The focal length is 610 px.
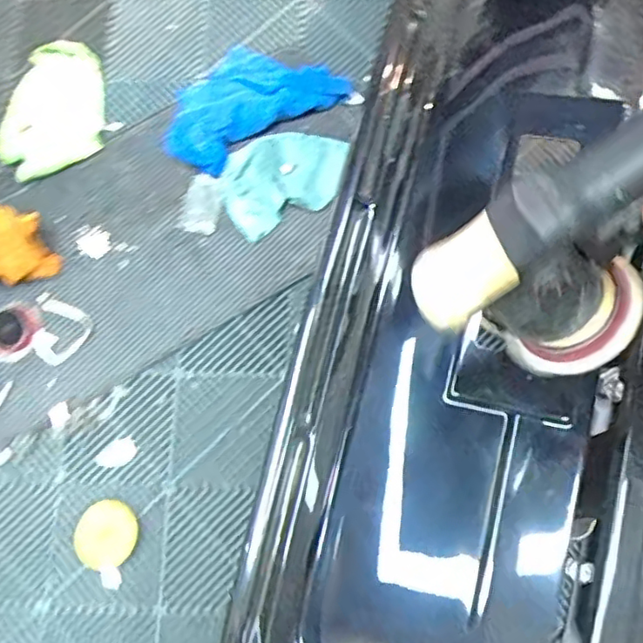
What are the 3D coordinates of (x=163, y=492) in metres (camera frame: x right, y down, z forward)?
(-0.270, 0.292, 1.041)

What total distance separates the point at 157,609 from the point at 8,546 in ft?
0.90

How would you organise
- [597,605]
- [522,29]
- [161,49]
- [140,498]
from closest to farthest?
[597,605], [522,29], [140,498], [161,49]

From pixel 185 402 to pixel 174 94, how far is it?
59.2cm

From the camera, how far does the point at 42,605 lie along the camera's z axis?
100.0cm

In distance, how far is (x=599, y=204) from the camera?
36.5cm

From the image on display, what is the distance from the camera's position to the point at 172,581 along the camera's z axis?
1.00 meters

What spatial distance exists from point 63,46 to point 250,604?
1.07 metres

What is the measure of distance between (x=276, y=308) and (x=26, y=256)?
45.1cm

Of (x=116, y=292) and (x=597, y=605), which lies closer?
(x=597, y=605)

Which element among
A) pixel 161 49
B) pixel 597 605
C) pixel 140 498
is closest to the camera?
pixel 597 605

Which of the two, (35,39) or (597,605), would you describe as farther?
(35,39)

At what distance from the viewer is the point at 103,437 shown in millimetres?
1060

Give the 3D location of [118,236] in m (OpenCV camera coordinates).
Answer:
(-0.375, -0.157, 1.124)

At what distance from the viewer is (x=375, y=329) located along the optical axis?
2.234ft

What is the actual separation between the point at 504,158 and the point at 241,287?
566mm

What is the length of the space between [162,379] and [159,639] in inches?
16.58

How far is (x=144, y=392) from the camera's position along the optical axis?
1.07 metres

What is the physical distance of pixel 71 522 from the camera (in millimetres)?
1030

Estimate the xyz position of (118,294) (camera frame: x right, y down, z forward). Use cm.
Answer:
(-36.7, -5.0, 110.4)

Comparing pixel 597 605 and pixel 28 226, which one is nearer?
pixel 597 605

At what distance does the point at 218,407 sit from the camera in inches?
42.01

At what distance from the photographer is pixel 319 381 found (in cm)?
61.3
